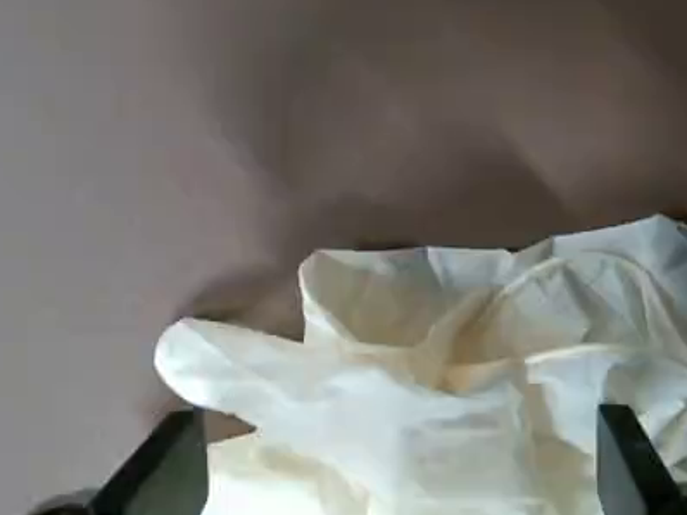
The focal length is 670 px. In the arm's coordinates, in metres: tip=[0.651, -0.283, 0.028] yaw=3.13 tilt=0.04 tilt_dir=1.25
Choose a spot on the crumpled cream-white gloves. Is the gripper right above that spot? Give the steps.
Crumpled cream-white gloves: at (460, 419)
Going straight down, the gripper lands at: (407, 413)
Offset right in the picture ≈ 0.013 m
Offset up in the picture ≈ 0.000 m
Picture right, in the arm's axes = (cos(yaw), sin(yaw)) = (cos(3.13), sin(3.13)) = (-1.000, 0.012)
Picture up, in the arm's axes = (-sin(yaw), cos(yaw)) = (-0.012, -1.000)
Move = offset right × picture right + offset up × picture up = 0.013 × (-1.000, 0.012) + 0.000 × (-0.012, -1.000) = (-0.013, 0.000) m
Goal = tip + move = (0.651, -0.283) + (-0.013, 0.000) = (0.638, -0.283) m
Distance to move = √((-0.013)² + 0.000²) = 0.013 m
Lined up (within 0.02 m)? 0.013 < 0.02, so yes
